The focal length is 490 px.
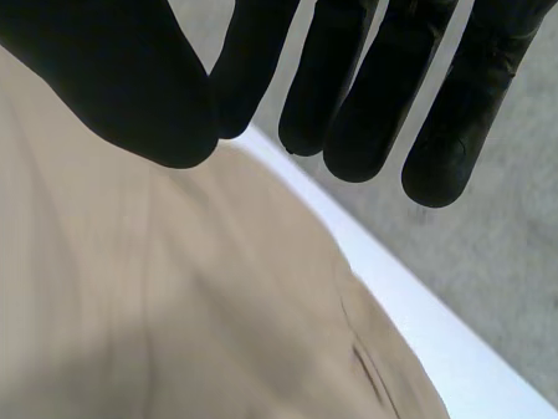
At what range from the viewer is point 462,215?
654mm

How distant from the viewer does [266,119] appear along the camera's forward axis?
0.77 metres

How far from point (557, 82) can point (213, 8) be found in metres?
0.52

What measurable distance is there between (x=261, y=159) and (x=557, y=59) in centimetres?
38.9

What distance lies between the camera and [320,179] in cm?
74.1

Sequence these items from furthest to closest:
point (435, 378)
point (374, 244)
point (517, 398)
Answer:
point (374, 244)
point (517, 398)
point (435, 378)

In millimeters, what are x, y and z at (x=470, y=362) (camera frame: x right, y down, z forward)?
(228, 182, 586)

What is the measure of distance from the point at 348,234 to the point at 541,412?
31.9 cm

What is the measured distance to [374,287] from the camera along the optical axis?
57.9 centimetres

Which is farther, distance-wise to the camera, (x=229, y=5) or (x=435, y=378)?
(x=229, y=5)

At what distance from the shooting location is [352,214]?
28.56 inches

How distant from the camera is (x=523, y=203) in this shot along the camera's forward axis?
0.62m

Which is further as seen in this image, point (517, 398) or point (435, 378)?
point (517, 398)

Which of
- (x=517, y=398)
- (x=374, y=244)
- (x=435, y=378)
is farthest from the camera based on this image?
(x=374, y=244)

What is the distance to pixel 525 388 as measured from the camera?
624mm

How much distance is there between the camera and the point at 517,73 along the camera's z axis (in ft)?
1.96

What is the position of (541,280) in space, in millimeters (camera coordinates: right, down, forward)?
(335, 91, 623)

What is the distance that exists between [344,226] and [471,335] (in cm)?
22.1

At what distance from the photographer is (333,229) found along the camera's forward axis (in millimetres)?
641

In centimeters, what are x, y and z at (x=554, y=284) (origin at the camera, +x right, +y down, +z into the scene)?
(34.9, 9.4, 61.6)

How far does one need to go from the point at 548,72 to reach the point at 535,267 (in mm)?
244

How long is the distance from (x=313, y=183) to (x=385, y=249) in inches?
5.63
